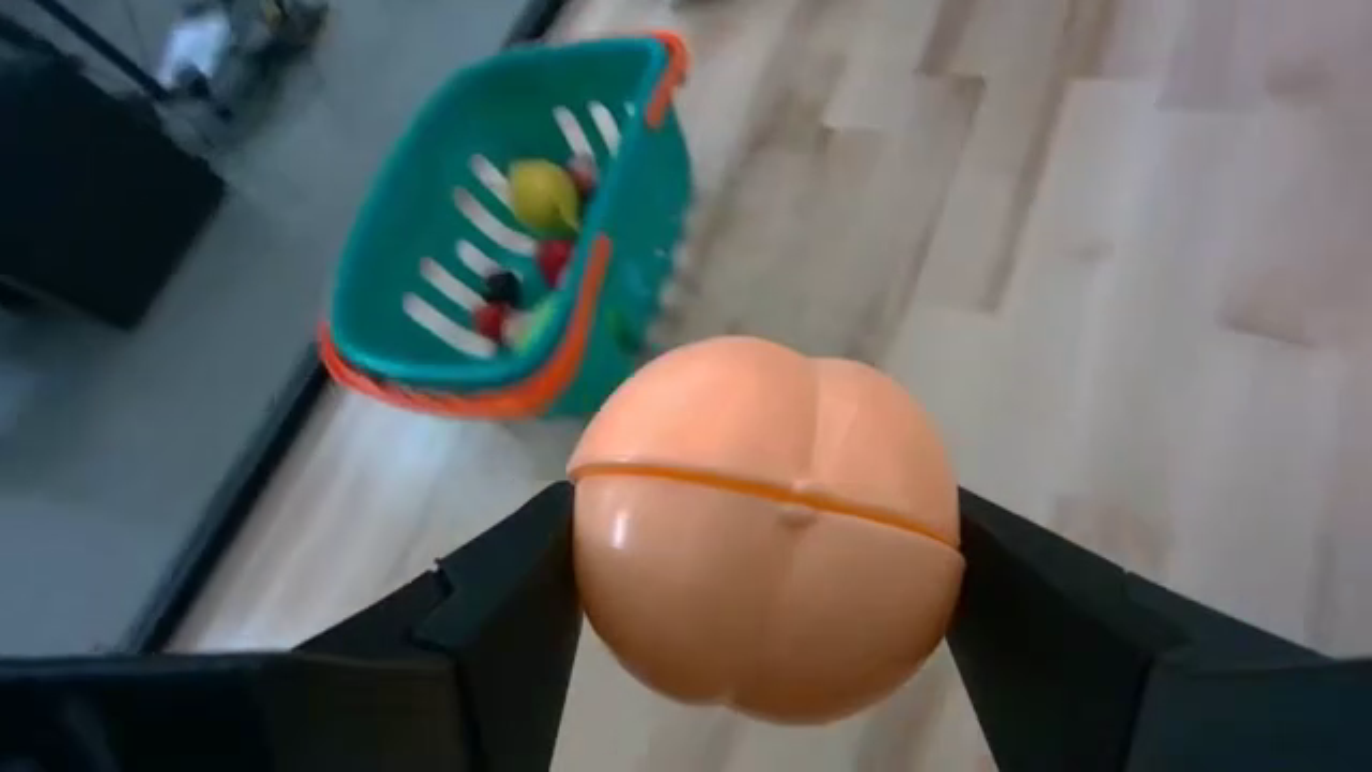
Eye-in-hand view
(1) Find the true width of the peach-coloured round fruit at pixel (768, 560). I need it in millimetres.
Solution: About 51 millimetres.
